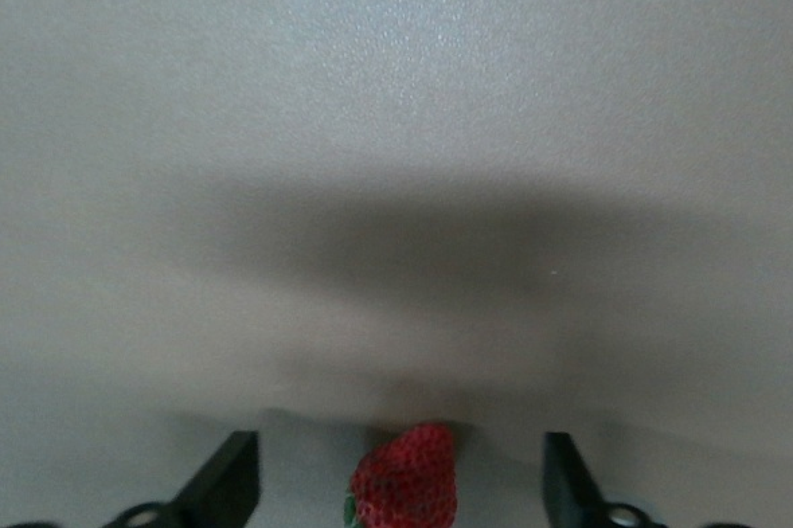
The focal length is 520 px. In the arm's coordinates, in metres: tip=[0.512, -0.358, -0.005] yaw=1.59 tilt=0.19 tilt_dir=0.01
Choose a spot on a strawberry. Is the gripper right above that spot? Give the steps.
Strawberry: pixel (401, 500)
Where the gripper would land: (401, 447)
Error right in the picture ~ 0.002 m
Error up in the picture ~ -0.001 m
Picture right, in the arm's axes = (cos(yaw), sin(yaw)) = (cos(1.59), sin(1.59)) = (-0.019, 1.000)
Picture up, in the arm's axes = (-sin(yaw), cos(yaw)) = (-1.000, -0.019)
Move = error right * picture right + error up * picture up = 0.002 * (-0.019, 1.000) + (-0.001) * (-1.000, -0.019) = (0.001, 0.002) m
New position = tip + move = (0.512, -0.358) + (0.001, 0.002) = (0.513, -0.356) m
Length of the move = sqrt(0.001**2 + 0.002**2) = 0.002 m
Lined up (within 0.02 m)? 0.002 < 0.02, so yes
